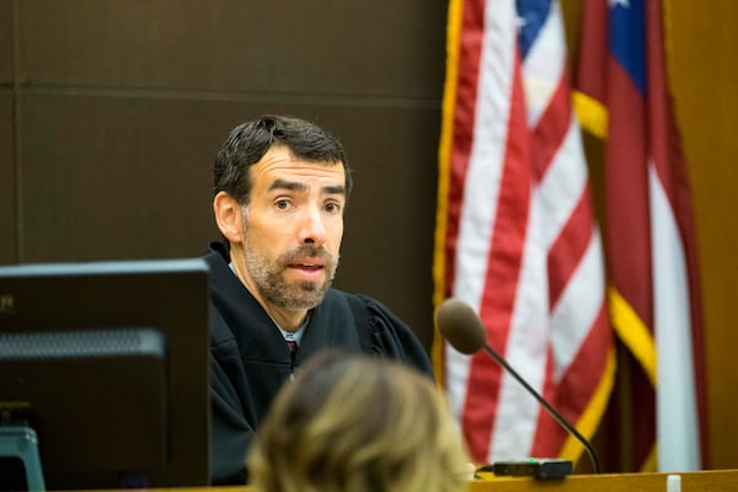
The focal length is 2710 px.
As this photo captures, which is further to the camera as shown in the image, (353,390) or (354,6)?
(354,6)

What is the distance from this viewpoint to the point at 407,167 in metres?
9.37

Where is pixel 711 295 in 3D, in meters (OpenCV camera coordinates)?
(1.17, 0.17, 9.27)

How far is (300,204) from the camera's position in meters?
6.62

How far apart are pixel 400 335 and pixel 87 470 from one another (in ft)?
8.45

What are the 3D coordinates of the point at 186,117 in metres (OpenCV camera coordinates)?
(-0.60, -0.42, 8.90)

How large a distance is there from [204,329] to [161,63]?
455cm

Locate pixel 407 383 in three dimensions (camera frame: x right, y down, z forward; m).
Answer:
(0.04, 0.13, 2.63)

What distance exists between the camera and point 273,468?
8.71 ft

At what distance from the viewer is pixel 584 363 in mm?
9031

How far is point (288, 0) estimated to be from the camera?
9148 millimetres

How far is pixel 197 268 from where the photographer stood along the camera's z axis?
4.41 metres

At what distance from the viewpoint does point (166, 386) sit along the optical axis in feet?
14.3

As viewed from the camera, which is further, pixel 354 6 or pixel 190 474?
pixel 354 6

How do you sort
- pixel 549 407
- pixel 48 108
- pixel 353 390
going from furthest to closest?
pixel 48 108 → pixel 549 407 → pixel 353 390

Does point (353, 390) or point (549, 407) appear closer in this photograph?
point (353, 390)

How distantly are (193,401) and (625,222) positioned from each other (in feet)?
16.3

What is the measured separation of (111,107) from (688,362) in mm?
2104

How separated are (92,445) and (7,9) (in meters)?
4.33

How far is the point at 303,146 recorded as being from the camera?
262 inches

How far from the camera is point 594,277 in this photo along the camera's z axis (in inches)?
357

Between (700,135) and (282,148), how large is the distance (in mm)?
2954

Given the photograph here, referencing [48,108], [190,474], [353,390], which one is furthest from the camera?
[48,108]
